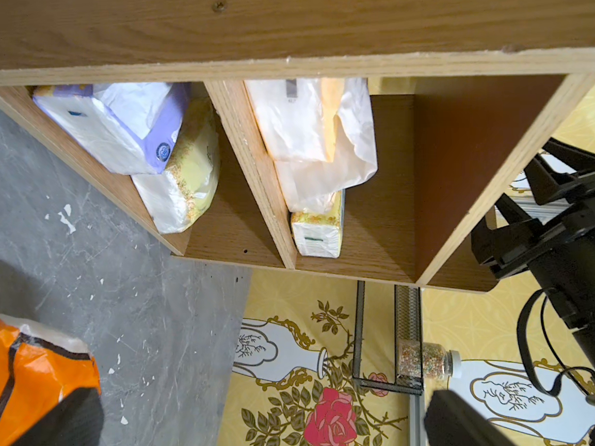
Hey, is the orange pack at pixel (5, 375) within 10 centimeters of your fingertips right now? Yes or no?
no
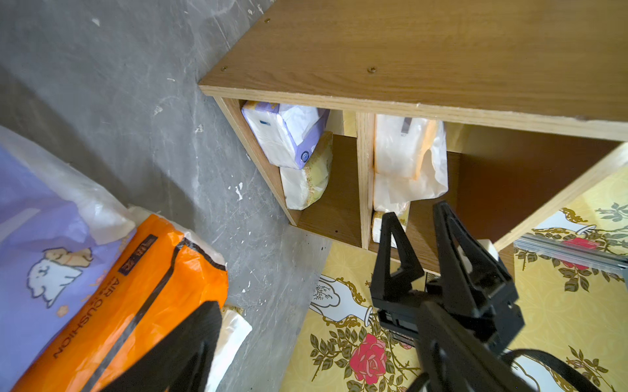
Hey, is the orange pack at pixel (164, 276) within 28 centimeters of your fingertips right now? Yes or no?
yes
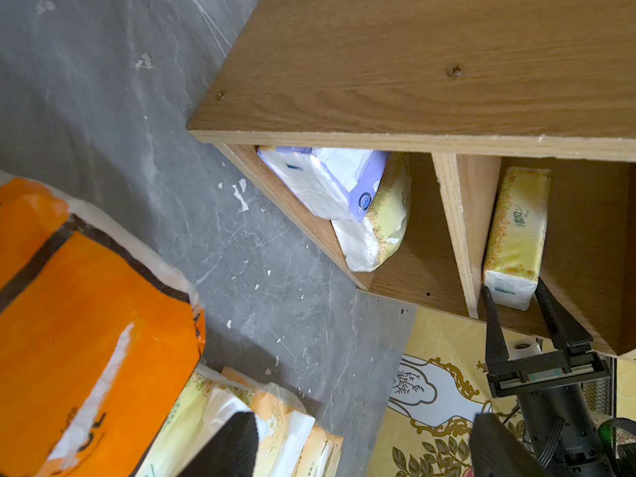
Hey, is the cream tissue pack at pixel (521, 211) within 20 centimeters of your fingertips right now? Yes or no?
no
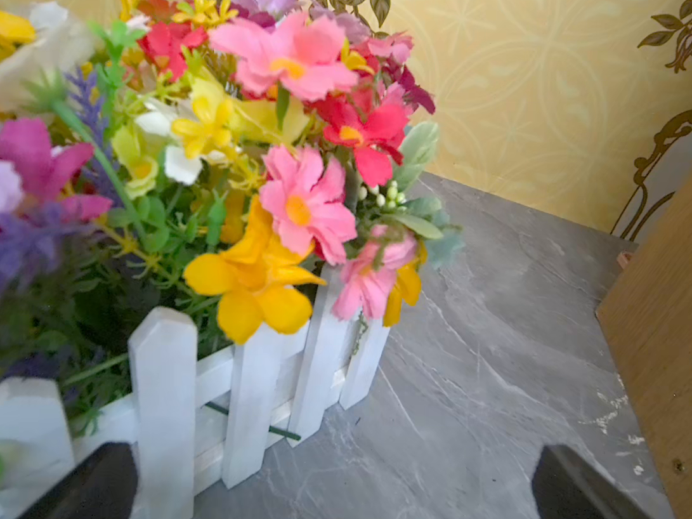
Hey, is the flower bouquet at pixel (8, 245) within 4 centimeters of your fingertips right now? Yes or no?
no
